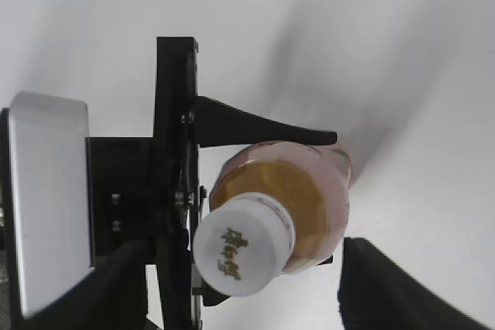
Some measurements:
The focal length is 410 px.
teleop check: sideways distance from claw to the bottle?
Answer:
Right: 0.4 in.
From the hand camera, give the white cap's vertical offset from the gripper centerline.
Answer:
Up: 0.4 in.
How much do I need to move up or down, in my own frame, to center the gripper on the bottle?
Answer:
Up: 0.5 in.
How far forward must the end effector still travel before its fingertips draw level with the bottle?
Answer:
0.3 in.
